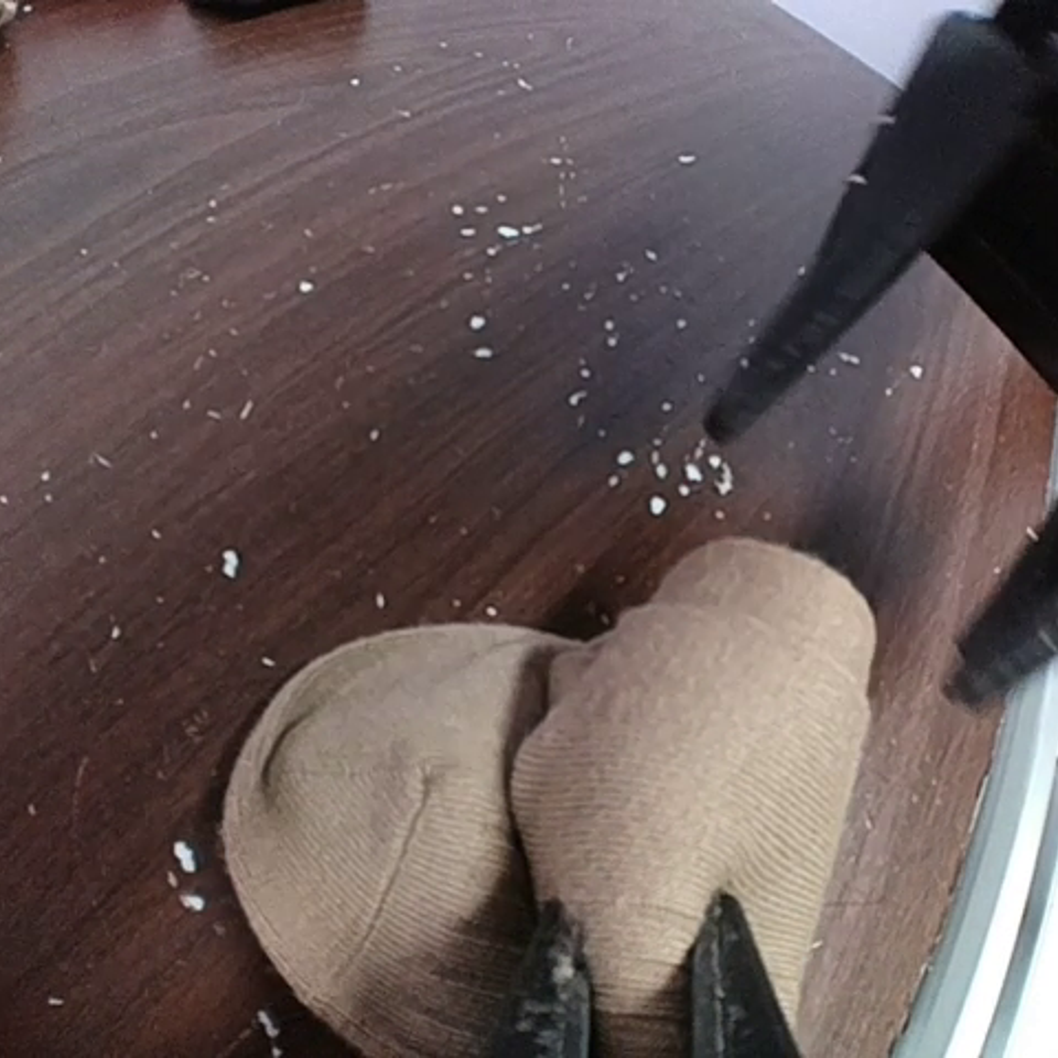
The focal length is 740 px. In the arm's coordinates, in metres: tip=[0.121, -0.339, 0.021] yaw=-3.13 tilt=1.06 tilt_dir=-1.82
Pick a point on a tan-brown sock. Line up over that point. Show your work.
Tan-brown sock: pixel (688, 770)
Where the gripper would land: (639, 930)
Gap right in the image ≈ -0.002 m
Gap up in the image ≈ 0.019 m
Image right, in the arm's axes = (cos(yaw), sin(yaw)) = (cos(-3.13), sin(-3.13)) = (-1.000, -0.012)
Image up, in the arm's axes = (-sin(yaw), cos(yaw)) = (0.012, -1.000)
Move = gap right × image right + gap up × image up = -0.002 × (-1.000, -0.012) + 0.019 × (0.012, -1.000) = (0.002, -0.019) m
New position = tip + move = (0.121, -0.339) + (0.002, -0.019) = (0.123, -0.358) m
Distance to move = √(0.002² + (-0.019)²) = 0.019 m
Lined up before moving (within 0.02 m)? 0.019 < 0.02, so yes
